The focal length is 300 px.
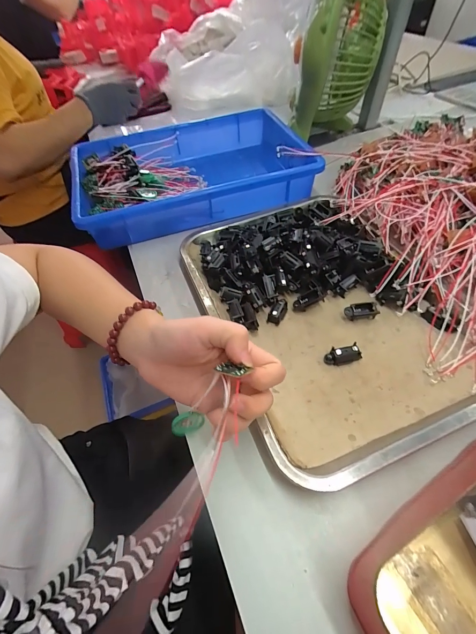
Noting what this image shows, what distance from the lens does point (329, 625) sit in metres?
0.20

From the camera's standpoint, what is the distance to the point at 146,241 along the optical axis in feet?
1.47

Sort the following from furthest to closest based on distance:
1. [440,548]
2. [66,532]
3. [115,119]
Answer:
1. [115,119]
2. [66,532]
3. [440,548]

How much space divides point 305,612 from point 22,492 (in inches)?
8.71

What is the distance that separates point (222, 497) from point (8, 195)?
0.82 metres

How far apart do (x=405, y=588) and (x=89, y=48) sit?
1.53 m

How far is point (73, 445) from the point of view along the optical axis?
414 mm

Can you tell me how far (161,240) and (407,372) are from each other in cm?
36.6

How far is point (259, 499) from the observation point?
0.24m

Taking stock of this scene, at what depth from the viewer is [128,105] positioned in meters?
0.67

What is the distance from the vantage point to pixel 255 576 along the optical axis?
0.704 ft

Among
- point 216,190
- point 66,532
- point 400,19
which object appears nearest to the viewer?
point 66,532

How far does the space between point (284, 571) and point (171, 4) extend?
4.319 ft

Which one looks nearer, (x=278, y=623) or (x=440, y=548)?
(x=440, y=548)

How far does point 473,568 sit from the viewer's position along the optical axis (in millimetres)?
163

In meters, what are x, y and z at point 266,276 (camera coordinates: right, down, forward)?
(0.034, -0.047, 0.349)

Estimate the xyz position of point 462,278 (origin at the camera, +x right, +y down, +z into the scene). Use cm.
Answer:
(23.4, -4.0, 31.2)

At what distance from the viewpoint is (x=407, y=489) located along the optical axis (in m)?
0.24

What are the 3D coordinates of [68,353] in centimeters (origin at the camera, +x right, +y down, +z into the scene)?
(-67.5, 14.5, 119.2)

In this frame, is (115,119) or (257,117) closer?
(257,117)

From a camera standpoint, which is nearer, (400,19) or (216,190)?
(216,190)

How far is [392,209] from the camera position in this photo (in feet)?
1.25

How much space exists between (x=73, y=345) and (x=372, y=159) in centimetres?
125.3
